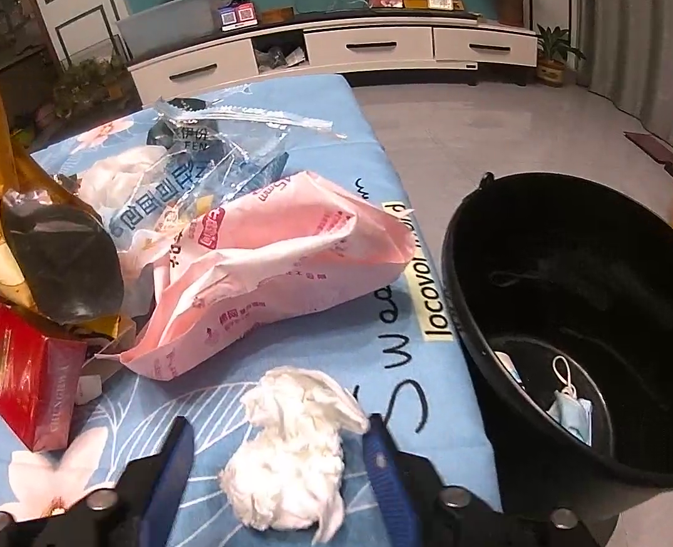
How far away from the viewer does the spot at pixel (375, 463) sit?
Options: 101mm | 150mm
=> 101mm
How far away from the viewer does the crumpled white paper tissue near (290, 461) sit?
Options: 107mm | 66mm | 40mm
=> 107mm
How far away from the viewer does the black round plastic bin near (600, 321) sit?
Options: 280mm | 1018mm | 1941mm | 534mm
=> 280mm
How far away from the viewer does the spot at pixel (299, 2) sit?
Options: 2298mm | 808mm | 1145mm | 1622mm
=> 1622mm
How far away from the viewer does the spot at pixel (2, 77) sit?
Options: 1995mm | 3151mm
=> 1995mm
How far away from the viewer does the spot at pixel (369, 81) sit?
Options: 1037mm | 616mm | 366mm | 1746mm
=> 1746mm
